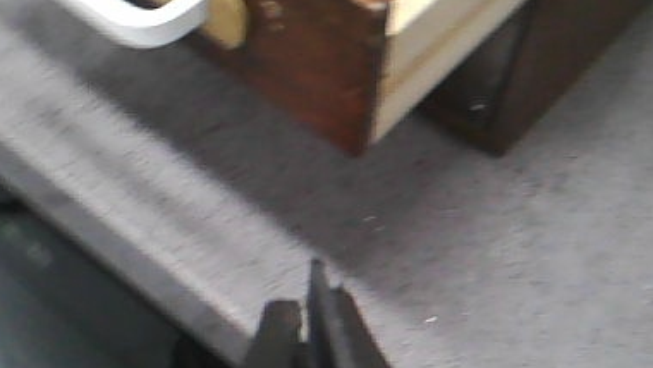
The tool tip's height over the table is 25.1 centimeters.
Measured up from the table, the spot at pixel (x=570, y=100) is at 0.0 centimeters.
